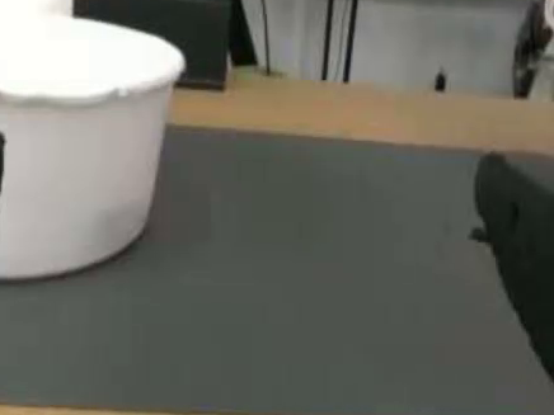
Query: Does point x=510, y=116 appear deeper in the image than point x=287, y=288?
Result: yes
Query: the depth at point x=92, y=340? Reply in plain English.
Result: 31.7 cm.
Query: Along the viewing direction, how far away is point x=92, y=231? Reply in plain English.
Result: Around 35.6 cm.
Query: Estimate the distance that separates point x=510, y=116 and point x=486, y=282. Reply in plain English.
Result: I'd say 49.0 cm.
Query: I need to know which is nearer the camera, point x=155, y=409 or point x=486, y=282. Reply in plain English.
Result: Pretty sure it's point x=155, y=409.
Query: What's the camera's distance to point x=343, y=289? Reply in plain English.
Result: It's roughly 39.7 cm from the lens.
